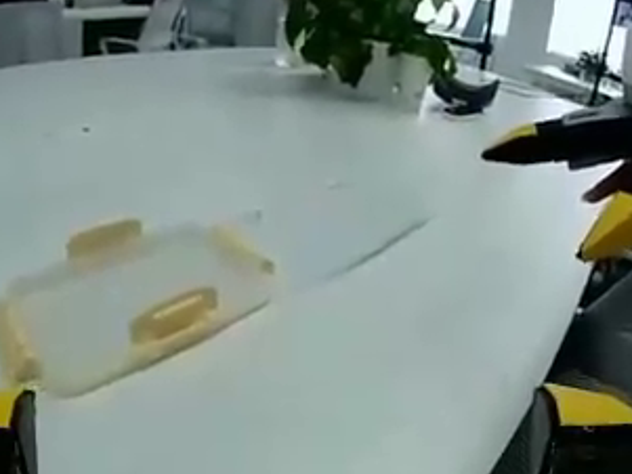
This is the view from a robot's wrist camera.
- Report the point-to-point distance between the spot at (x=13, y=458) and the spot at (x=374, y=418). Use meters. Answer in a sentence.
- I get 0.195 m.
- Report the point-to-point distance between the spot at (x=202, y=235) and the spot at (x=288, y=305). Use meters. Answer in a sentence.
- I get 0.104 m.
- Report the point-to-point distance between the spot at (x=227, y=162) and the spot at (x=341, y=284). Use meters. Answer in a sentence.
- I get 0.240 m.
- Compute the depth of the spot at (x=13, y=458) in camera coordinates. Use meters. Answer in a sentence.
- The depth is 0.068 m.
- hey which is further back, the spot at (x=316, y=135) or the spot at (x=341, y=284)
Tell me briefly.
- Looks like the spot at (x=316, y=135).
